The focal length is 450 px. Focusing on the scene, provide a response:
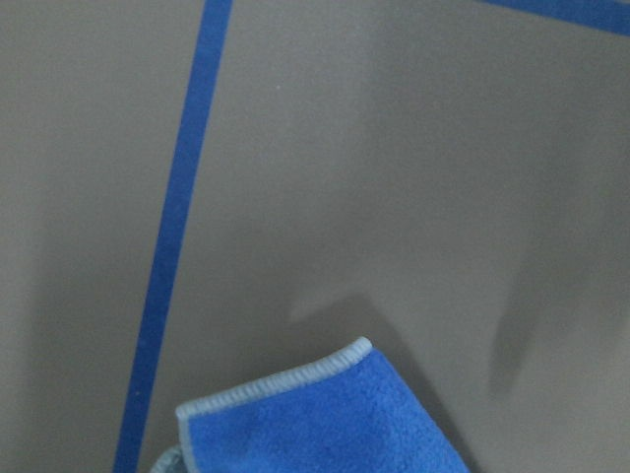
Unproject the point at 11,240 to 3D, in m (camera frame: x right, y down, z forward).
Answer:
(-0.124, 0.002, 0.184)

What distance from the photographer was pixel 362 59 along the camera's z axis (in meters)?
0.164

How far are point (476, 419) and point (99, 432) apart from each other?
6.16 inches

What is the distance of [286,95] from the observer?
16.8cm

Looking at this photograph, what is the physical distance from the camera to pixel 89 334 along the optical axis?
187 millimetres

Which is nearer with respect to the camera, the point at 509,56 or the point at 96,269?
the point at 509,56

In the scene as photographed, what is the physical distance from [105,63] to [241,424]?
5.61 inches

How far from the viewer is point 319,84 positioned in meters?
0.166

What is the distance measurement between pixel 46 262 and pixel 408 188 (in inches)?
5.78

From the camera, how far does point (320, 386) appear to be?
0.162 metres

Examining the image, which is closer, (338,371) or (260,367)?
(338,371)

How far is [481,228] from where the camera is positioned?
0.169 meters

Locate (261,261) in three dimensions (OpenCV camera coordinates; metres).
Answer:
(-0.021, 0.010, 0.177)

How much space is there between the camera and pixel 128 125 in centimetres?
17.4

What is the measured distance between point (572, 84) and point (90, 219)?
187mm

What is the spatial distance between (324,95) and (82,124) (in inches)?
3.69

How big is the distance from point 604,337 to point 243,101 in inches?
6.40

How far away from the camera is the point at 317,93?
167 mm

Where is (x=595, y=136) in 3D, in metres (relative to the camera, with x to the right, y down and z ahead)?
(0.099, -0.035, 0.162)

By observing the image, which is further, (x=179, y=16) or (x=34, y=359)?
(x=34, y=359)

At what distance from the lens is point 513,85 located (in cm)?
16.1
